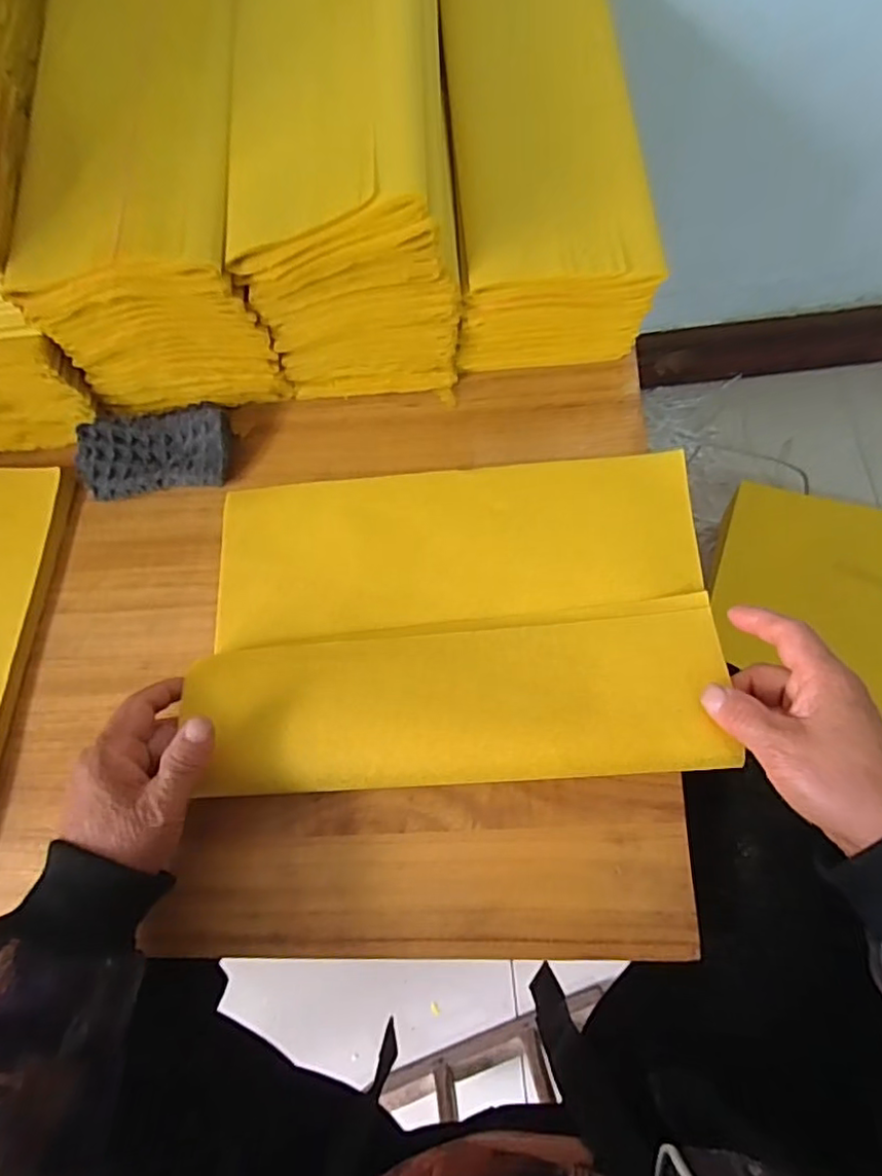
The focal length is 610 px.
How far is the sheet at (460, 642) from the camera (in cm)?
38.4
